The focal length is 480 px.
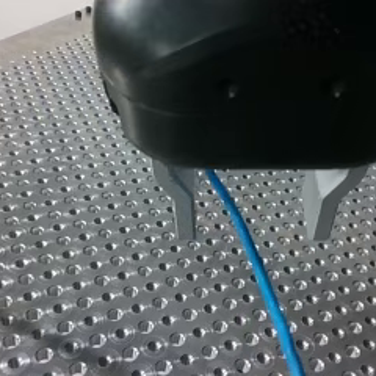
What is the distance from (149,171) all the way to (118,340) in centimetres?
17.5

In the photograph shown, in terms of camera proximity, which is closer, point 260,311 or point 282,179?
point 260,311

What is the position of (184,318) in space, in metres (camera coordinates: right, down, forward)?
(-0.002, 0.080, 0.290)

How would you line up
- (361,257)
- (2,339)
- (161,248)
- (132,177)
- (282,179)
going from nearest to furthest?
(2,339), (161,248), (361,257), (132,177), (282,179)

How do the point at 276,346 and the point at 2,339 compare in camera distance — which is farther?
the point at 276,346

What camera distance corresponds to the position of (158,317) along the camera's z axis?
0.288m

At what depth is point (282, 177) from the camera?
1.439 feet

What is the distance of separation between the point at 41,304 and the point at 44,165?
14.7 centimetres

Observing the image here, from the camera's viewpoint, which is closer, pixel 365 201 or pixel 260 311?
pixel 260 311

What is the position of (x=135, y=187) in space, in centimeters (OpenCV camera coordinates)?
(-4.3, -0.1, 39.2)

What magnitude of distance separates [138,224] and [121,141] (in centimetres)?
11.8

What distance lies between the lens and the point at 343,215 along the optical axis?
408 mm

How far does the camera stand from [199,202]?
389mm

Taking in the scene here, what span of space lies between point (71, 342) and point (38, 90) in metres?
0.317

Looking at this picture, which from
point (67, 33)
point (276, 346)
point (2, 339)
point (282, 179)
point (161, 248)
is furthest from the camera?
point (67, 33)

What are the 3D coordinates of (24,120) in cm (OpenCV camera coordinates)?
(-15.1, -6.3, 45.3)

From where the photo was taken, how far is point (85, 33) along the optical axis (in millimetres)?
662

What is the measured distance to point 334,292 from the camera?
0.326 metres

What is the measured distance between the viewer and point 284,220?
1.264 ft

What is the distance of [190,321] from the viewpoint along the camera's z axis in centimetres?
28.8

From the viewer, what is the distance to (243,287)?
0.318 meters

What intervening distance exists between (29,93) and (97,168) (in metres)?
0.146

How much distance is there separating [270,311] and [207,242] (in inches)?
3.06
